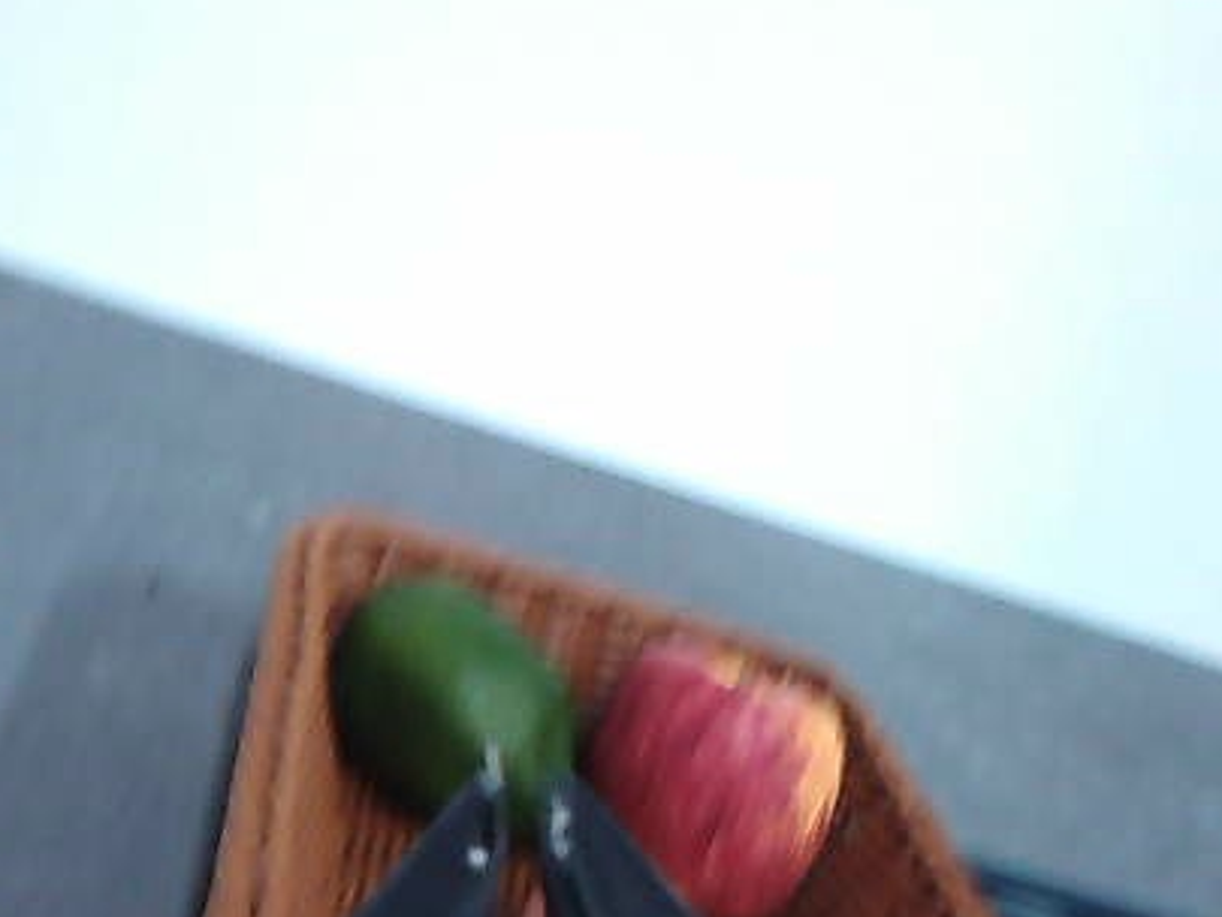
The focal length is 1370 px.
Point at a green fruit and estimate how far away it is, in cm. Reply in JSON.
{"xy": [442, 686], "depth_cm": 37.3}
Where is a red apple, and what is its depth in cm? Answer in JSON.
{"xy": [716, 761], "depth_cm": 36.4}
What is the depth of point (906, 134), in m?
0.724
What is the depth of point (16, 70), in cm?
66.9
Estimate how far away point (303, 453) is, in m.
0.644
